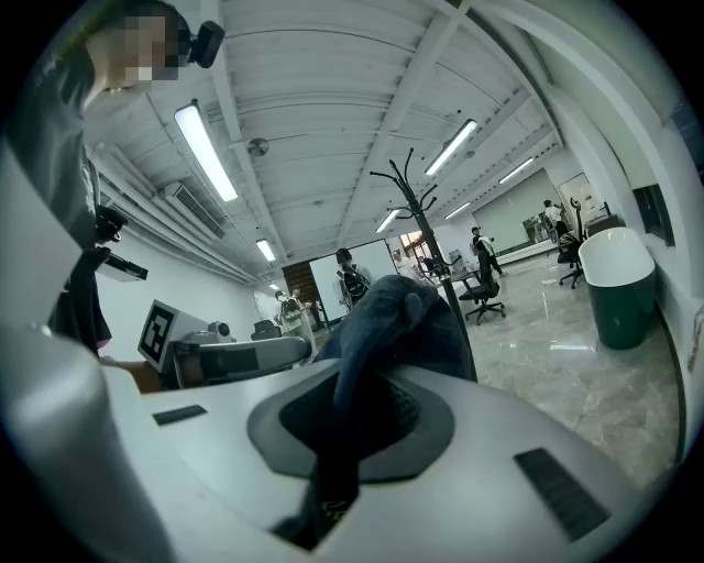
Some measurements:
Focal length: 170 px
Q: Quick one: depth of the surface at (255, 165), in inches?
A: 66.4 inches.
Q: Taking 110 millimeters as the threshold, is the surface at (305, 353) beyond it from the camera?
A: Yes.
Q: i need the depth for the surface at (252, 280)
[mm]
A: 4672 millimeters.
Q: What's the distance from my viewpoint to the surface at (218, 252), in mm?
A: 3078 millimeters.
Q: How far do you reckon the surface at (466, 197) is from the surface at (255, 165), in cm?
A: 569.1 centimeters.
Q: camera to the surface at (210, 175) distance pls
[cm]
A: 119.9 centimeters.
